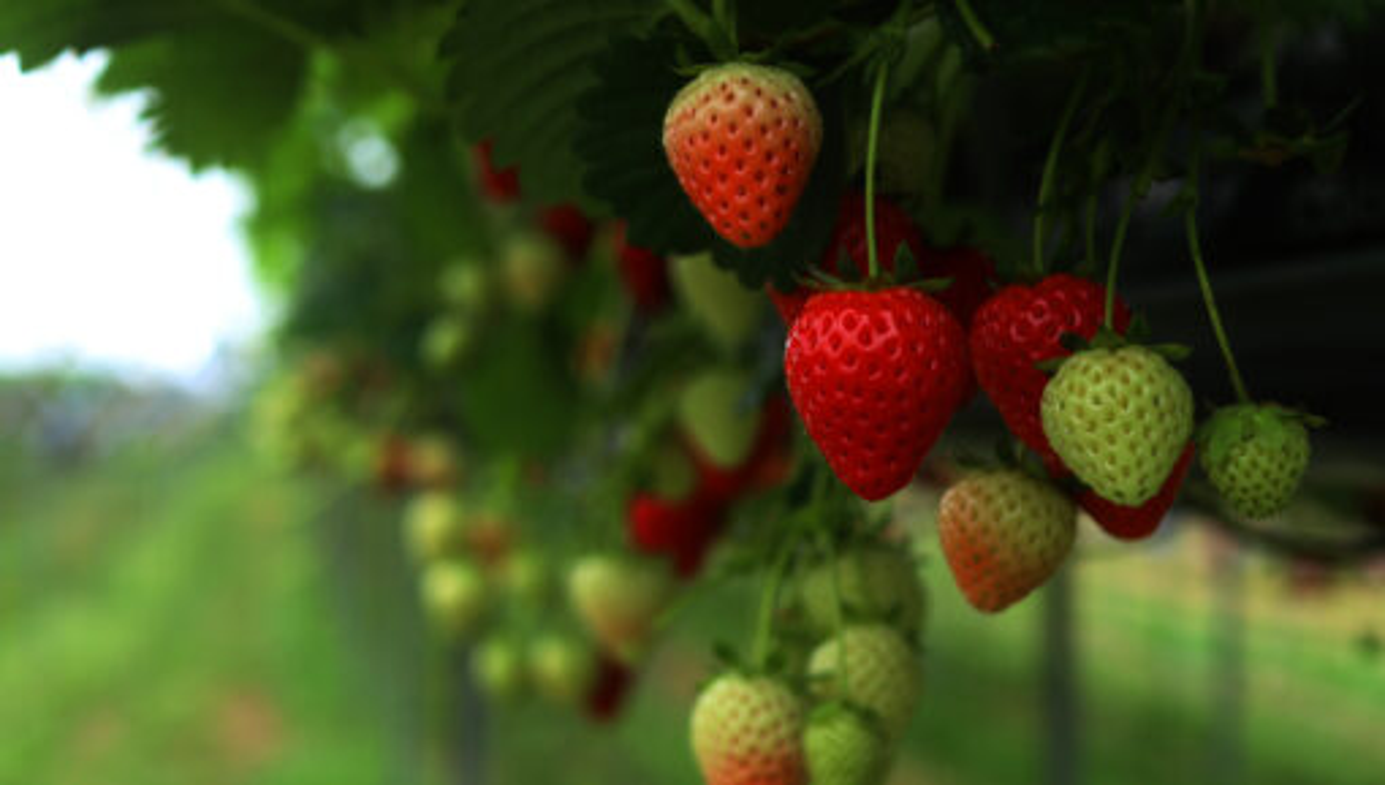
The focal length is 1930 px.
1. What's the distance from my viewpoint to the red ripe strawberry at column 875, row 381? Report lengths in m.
It's about 0.36 m away.
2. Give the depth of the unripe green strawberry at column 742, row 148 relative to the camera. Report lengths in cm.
Maybe 35 cm.
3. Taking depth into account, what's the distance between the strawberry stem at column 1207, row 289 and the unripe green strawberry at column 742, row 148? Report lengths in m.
approx 0.09 m
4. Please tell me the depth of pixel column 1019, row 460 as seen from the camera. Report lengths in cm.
Approximately 40 cm.
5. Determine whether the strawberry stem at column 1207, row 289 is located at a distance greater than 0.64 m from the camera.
No
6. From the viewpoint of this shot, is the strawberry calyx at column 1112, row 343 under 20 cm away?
No
